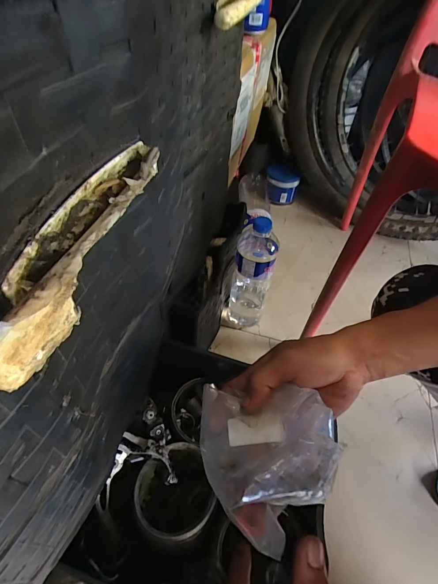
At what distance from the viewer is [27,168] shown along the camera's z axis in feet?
0.363

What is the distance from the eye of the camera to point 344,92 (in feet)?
2.844

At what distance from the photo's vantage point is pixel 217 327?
0.724 m

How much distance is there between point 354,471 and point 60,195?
0.629m

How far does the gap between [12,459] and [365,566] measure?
0.568 metres

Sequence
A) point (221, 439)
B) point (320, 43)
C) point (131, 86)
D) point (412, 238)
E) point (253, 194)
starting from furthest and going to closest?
point (253, 194) > point (412, 238) > point (320, 43) > point (221, 439) > point (131, 86)

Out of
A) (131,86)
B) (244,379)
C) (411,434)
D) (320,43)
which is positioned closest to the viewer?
(131,86)

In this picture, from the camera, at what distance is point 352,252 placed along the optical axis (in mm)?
477

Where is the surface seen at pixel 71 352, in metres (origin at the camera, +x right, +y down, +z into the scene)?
(-0.071, 0.029, 0.161)

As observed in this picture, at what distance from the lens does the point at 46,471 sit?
0.166 m

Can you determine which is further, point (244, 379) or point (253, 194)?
point (253, 194)

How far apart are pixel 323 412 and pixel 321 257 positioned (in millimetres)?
685

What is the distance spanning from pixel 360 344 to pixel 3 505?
29.8 cm

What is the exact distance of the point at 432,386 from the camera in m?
0.429

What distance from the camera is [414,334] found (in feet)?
1.065

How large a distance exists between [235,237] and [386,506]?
0.520m

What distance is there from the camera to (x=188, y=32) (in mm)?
291

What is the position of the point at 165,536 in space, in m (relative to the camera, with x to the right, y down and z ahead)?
(-0.059, 0.269, 0.364)

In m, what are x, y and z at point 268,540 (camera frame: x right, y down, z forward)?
(0.035, 0.173, 0.231)

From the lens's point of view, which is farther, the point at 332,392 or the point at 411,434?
the point at 411,434

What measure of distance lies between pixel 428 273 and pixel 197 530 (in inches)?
16.53

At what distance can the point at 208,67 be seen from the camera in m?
0.350

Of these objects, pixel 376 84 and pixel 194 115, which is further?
pixel 376 84
